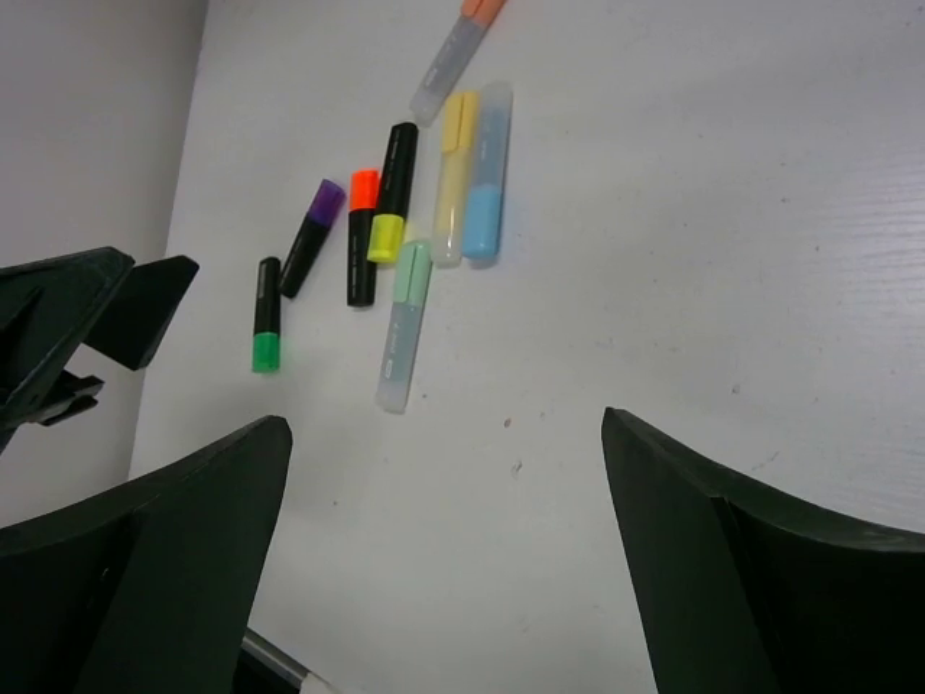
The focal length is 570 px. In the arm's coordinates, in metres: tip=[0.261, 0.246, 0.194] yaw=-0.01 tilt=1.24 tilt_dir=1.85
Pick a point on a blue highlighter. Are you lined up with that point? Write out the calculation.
Blue highlighter: at (496, 100)
Spot straight below the gripper: (680, 456)
Gap right in the image ~ -0.087 m
Gap up in the image ~ 0.233 m
Image right, in the arm's axes = (cos(yaw), sin(yaw)) = (cos(-0.01), sin(-0.01)) = (1.000, -0.010)
Image up, in the arm's axes = (-sin(yaw), cos(yaw)) = (0.010, 1.000)
Move = gap right * image right + gap up * image up = -0.087 * (1.000, -0.010) + 0.233 * (0.010, 1.000) = (-0.085, 0.234) m
Goal = tip + move = (0.261, 0.246) + (-0.085, 0.234) = (0.176, 0.480) m
Distance to move = sqrt((-0.085)**2 + 0.234**2) = 0.249 m
Lined up (within 0.02 m)? 0.249 >= 0.02, so no
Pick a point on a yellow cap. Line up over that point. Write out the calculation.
Yellow cap: at (386, 237)
Spot straight below the gripper: (680, 456)
Gap right in the image ~ -0.186 m
Gap up in the image ~ 0.165 m
Image right, in the arm's axes = (cos(yaw), sin(yaw)) = (cos(-0.01), sin(-0.01)) = (1.000, -0.010)
Image up, in the arm's axes = (-sin(yaw), cos(yaw)) = (0.010, 1.000)
Move = gap right * image right + gap up * image up = -0.186 * (1.000, -0.010) + 0.165 * (0.010, 1.000) = (-0.184, 0.167) m
Goal = tip + move = (0.261, 0.246) + (-0.184, 0.167) = (0.077, 0.413) m
Distance to move = sqrt((-0.184)**2 + 0.167**2) = 0.248 m
Lined up before the move (within 0.02 m)? 0.248 >= 0.02, so no
